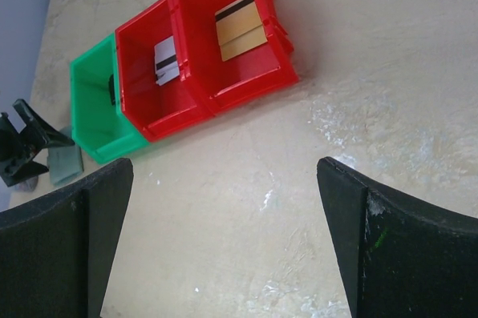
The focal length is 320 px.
Is the bins seen at (169,103) situated within 10 in of the tips of the gripper's fingers, straight-line? Yes or no?

No

Should the gold card seen at (240,28) go down or up in the frame in order to reach the bins seen at (169,103)?

Down

The silver card seen at (167,62) right or left of gripper?

Left

